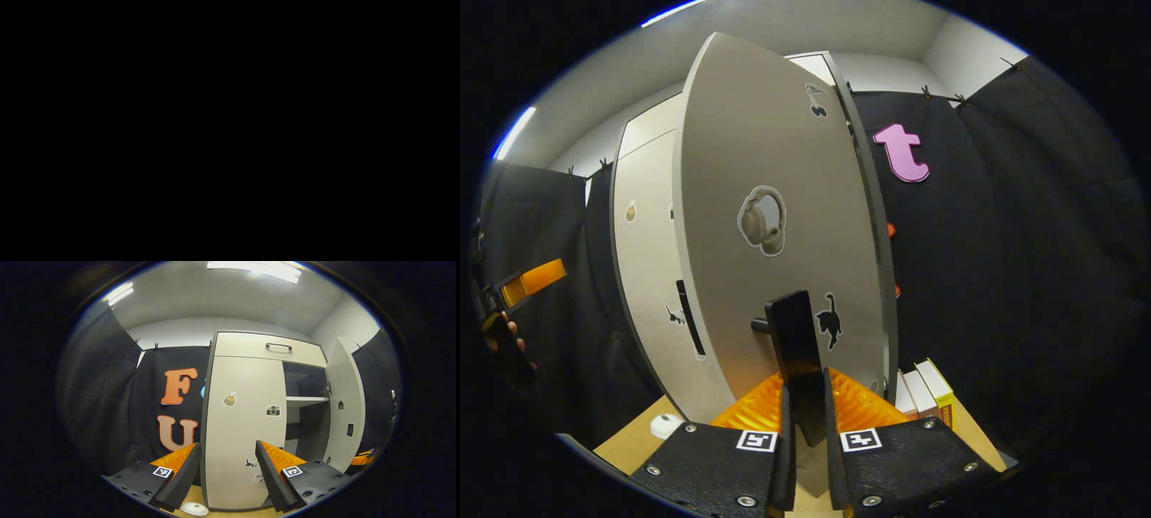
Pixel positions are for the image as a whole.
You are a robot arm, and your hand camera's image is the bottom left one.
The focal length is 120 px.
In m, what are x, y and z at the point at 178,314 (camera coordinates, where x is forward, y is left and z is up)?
(1.679, 1.027, 1.772)

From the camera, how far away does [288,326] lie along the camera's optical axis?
1.79m

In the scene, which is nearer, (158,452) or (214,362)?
(214,362)

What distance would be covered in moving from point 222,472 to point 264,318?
254.0 cm

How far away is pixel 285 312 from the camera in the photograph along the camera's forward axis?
1.43 meters

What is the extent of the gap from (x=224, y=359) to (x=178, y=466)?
38.8 centimetres

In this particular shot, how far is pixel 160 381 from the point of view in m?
0.83

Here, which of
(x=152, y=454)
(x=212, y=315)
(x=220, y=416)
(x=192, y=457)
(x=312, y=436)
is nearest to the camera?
(x=192, y=457)

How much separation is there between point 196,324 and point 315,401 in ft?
7.06

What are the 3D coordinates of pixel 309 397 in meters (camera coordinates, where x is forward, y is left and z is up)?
(0.372, -0.327, -0.033)

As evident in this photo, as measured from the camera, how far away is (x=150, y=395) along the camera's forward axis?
78.3 centimetres

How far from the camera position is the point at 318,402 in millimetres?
420

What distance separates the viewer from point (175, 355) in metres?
0.92

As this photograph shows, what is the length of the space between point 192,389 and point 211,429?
57.0cm

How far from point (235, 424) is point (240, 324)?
209.5 cm

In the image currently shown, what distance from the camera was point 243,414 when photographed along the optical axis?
340mm

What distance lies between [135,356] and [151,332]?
159.5 centimetres

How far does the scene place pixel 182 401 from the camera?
2.629 feet

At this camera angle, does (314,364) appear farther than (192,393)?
No

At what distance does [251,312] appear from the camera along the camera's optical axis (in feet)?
5.47

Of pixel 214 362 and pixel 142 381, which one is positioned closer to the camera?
pixel 214 362

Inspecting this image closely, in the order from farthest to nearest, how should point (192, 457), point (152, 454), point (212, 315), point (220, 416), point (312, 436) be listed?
point (212, 315) → point (152, 454) → point (312, 436) → point (220, 416) → point (192, 457)

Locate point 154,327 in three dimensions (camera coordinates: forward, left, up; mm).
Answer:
(1684, 1569, 1522)
